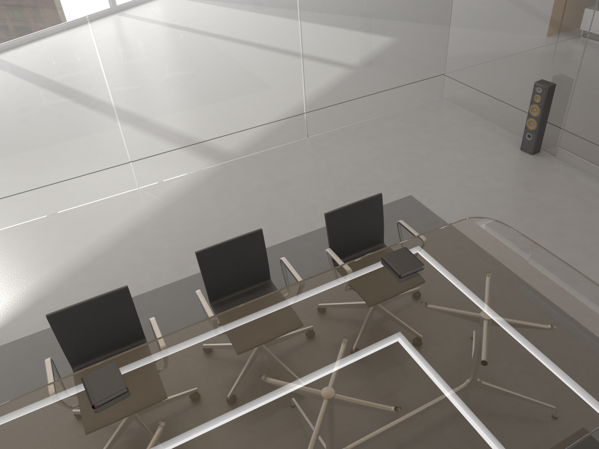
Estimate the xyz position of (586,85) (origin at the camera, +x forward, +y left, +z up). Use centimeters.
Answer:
(453, -250, 121)

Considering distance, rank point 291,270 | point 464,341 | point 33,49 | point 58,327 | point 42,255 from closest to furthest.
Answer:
1. point 464,341
2. point 58,327
3. point 291,270
4. point 33,49
5. point 42,255

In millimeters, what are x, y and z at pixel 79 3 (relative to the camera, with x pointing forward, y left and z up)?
(4055, 1717, 1726)

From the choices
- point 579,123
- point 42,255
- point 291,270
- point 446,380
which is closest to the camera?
point 446,380

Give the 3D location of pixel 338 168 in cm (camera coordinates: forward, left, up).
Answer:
(517, -39, 56)

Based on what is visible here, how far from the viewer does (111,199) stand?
497cm

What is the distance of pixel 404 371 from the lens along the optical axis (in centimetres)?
232

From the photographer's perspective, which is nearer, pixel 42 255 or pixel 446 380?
pixel 446 380

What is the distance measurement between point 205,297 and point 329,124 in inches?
108

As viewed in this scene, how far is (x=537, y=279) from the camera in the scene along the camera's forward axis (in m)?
2.73

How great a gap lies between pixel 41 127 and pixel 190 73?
137cm

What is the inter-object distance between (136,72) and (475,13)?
3488 mm

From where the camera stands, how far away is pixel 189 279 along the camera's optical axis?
398cm

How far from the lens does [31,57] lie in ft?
13.4

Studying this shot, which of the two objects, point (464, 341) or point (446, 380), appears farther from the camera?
point (464, 341)

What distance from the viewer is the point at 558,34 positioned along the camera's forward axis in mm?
4621

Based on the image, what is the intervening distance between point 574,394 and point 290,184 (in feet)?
10.7

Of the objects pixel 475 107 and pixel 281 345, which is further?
pixel 475 107

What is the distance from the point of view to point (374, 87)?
227 inches

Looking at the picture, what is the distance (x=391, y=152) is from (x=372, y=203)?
217 cm

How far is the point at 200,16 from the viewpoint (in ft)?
14.8

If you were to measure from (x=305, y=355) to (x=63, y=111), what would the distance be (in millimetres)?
3247

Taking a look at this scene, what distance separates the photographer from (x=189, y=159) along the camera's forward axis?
5.19 metres
